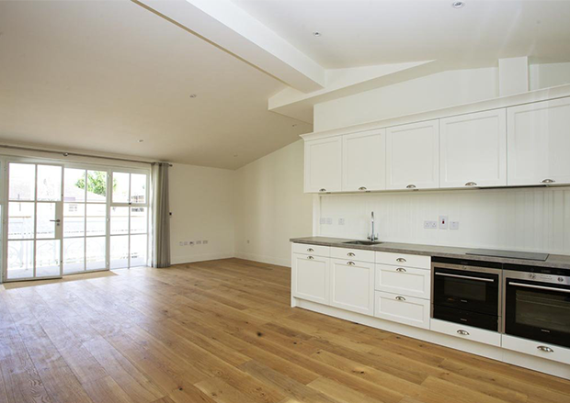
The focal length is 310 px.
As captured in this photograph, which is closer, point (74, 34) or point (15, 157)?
point (74, 34)

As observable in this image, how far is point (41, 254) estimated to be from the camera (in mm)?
5777

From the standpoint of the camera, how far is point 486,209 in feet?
10.3

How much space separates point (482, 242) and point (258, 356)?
2.51 metres

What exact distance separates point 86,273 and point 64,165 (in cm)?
222

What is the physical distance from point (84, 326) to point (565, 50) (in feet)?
18.2

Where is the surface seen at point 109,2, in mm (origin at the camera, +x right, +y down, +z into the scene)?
(-1462, -1665, 2555)

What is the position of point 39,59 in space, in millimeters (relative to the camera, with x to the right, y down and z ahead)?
(-2615, -1515, 3254)

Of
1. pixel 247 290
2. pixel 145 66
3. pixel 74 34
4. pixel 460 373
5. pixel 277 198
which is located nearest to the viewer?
pixel 460 373

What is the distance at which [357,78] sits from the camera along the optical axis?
3.68 m

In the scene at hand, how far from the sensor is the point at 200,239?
7996mm

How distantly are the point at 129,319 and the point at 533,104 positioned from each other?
15.5 ft

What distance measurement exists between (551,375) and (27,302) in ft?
19.9

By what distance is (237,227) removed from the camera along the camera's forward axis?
8.66 meters

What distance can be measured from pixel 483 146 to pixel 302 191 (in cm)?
430

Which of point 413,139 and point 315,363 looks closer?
point 315,363

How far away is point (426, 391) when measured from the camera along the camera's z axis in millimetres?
2213

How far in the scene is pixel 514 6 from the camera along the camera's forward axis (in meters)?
2.17

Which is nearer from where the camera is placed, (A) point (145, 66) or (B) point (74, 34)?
(B) point (74, 34)

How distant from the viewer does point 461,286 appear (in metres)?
2.84

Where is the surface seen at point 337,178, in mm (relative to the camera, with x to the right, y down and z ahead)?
(685, -298, 3963)

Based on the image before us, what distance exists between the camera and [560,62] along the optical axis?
9.61ft

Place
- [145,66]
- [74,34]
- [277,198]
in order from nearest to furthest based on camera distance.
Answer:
[74,34] → [145,66] → [277,198]
